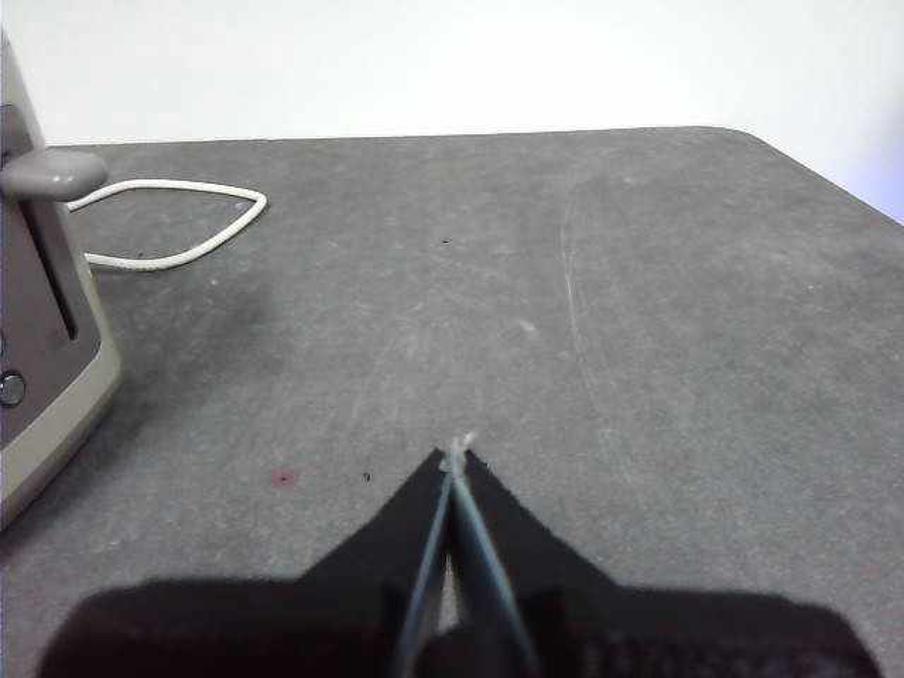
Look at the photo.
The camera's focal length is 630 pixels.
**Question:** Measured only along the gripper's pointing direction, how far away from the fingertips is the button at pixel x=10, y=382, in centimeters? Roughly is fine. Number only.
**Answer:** 10

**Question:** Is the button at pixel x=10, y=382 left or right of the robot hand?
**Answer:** left

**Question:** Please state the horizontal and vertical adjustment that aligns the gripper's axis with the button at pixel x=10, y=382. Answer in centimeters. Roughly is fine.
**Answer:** left: 17 / down: 3

